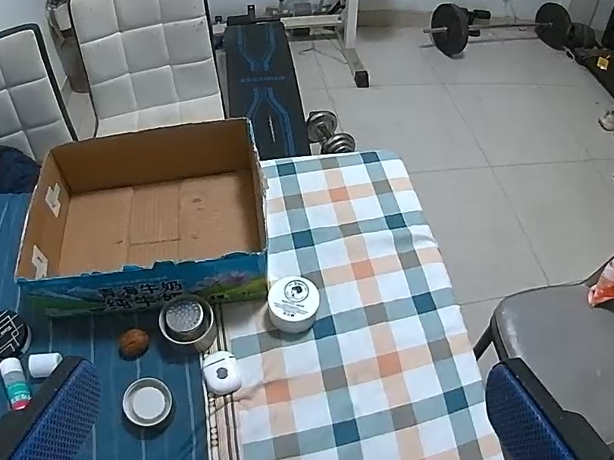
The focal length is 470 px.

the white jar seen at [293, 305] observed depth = 58.8 cm
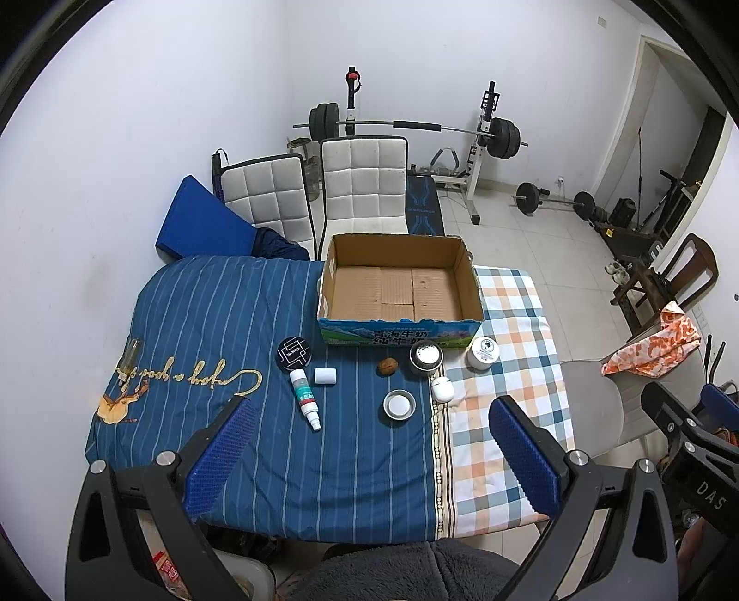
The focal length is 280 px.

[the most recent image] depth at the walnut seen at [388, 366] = 57.9 cm
